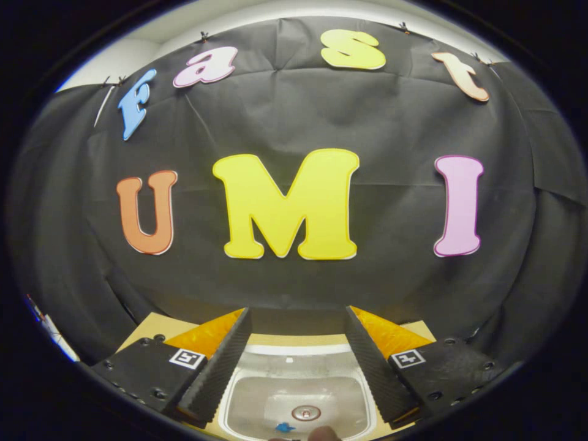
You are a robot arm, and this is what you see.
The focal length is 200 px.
what is distance of the spot at x=233, y=241 to the camera
(in millimetres) Reply in plain English. Estimated at 484 mm.
Tell me the distance between the spot at x=233, y=241 and the spot at x=188, y=324. (in millimetres) Reply in plain English. Somewhere around 484 mm.
Tell me how far into the scene the spot at x=193, y=358 sits, measured from the camera. (in millimetres) Reply in plain English. Maybe 58 mm.
Give me the depth of the spot at x=421, y=282. (in millimetres) Reply in plain English. Estimated at 444 mm.
What's the distance to the spot at x=256, y=177 from the camera position in millimetres? Reply in plain English. Close to 448 mm.
How far away does the spot at x=332, y=139 sit from the point where this was shot in millimetres? Reply in plain English. Maybe 418 mm.
Say whether the spot at x=290, y=212 sits closer to the lens than the spot at x=188, y=324 does. Yes or no? yes
